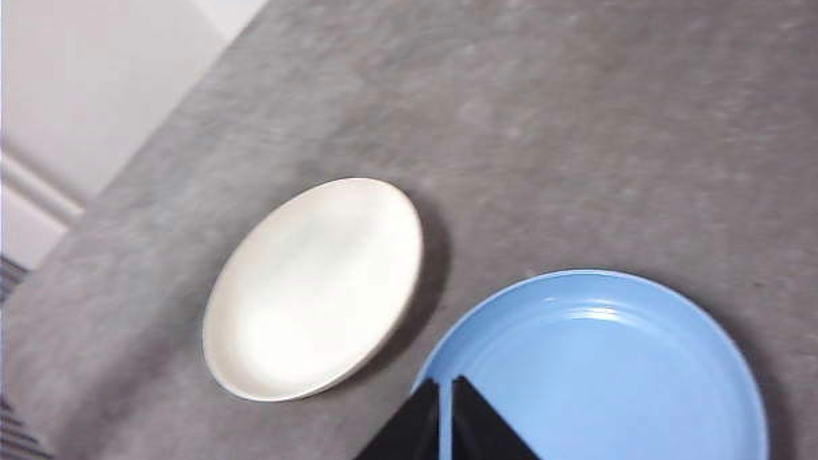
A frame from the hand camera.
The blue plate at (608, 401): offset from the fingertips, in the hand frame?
Right by 95 mm / down by 136 mm / forward by 193 mm.
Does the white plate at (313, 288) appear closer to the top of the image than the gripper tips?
Yep.
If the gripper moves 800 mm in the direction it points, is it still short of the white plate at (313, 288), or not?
Nope.
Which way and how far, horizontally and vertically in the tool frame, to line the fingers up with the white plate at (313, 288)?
Left by 107 mm / down by 139 mm.
